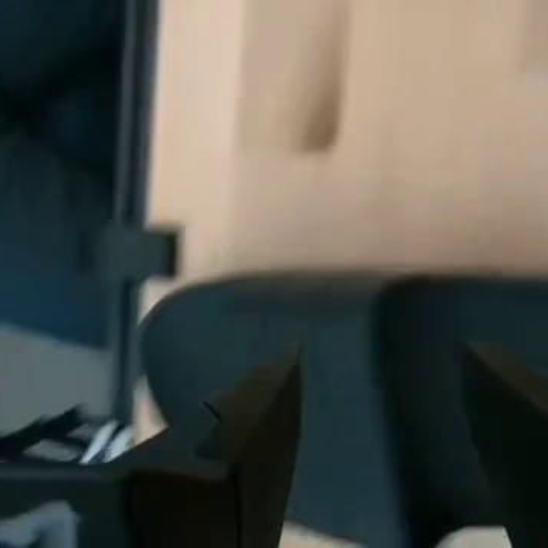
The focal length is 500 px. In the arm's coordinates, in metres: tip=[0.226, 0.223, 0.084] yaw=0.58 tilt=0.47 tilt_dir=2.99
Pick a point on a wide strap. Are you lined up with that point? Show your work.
Wide strap: at (411, 343)
Spot straight below the gripper: (428, 327)
Gap right in the picture: about -0.005 m
Gap up in the picture: about -0.006 m
Picture right, in the arm's axes = (cos(yaw), sin(yaw)) = (cos(0.58), sin(0.58)) = (0.836, 0.548)
Picture up, in the arm's axes = (-sin(yaw), cos(yaw)) = (-0.548, 0.836)
Move = gap right * picture right + gap up * picture up = -0.005 * (0.836, 0.548) + (-0.006) * (-0.548, 0.836) = (-0.001, -0.008) m
New position = tip + move = (0.226, 0.223) + (-0.001, -0.008) = (0.225, 0.215) m
Length of the move = sqrt((-0.001)^2 + (-0.008)^2) = 0.008 m
Lined up (within 0.02 m)? 0.008 < 0.02, so yes
